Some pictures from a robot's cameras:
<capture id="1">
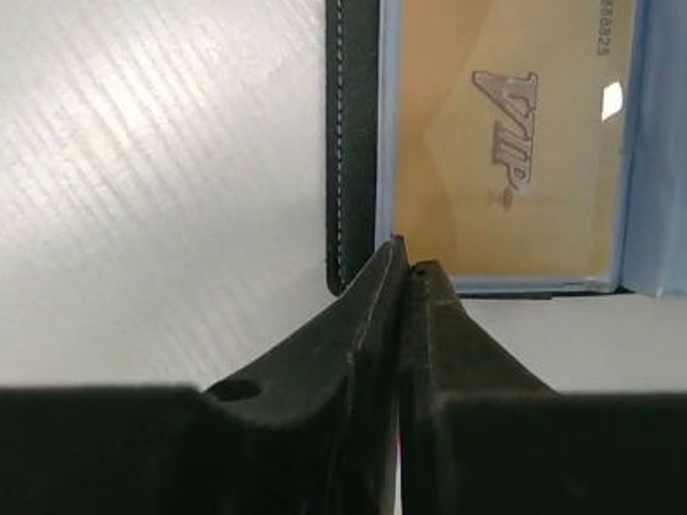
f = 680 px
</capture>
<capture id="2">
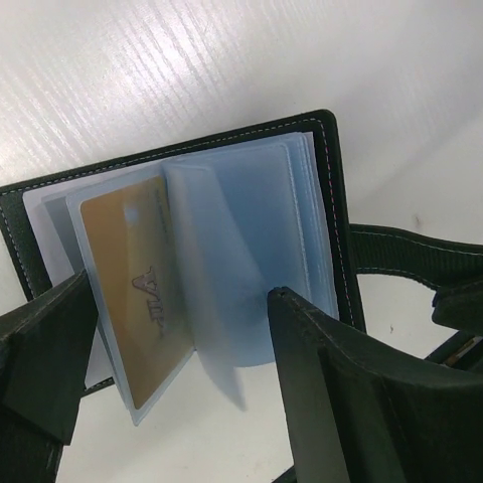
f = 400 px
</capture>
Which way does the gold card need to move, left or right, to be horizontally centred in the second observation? Right.
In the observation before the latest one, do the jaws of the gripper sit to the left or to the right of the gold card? Left.
